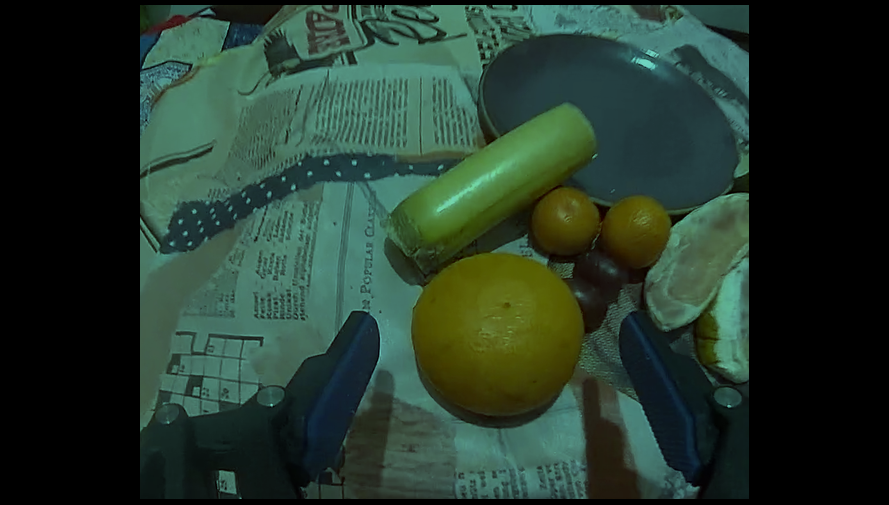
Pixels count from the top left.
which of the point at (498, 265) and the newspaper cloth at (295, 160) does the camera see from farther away the newspaper cloth at (295, 160)
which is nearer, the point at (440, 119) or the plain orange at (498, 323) the plain orange at (498, 323)
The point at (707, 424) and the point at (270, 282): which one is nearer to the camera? the point at (707, 424)
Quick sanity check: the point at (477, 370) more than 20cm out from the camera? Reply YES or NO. NO
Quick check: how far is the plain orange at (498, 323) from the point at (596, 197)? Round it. 11cm
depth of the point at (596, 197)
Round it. 20cm
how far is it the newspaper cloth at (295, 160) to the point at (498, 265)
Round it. 14cm
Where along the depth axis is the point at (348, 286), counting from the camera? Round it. 17cm
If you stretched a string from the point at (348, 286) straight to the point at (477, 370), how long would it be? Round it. 8cm
